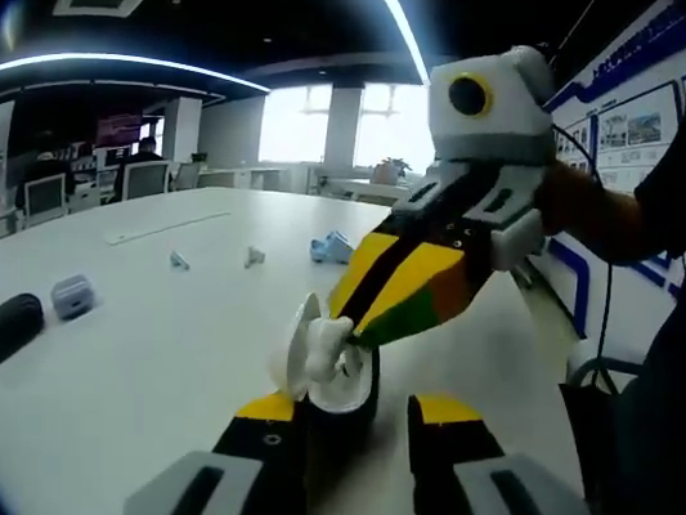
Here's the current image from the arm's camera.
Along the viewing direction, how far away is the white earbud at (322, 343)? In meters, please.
roughly 0.093 metres
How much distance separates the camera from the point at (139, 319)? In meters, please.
roughly 0.170 metres
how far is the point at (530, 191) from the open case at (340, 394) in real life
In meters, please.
roughly 0.124 metres
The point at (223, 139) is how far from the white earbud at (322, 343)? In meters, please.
roughly 6.811 metres
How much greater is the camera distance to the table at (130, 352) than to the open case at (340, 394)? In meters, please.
roughly 0.045 metres
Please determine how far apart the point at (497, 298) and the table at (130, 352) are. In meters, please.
roughly 0.353 metres
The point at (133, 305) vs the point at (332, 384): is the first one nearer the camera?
no
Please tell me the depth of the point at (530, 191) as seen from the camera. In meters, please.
roughly 0.105 metres
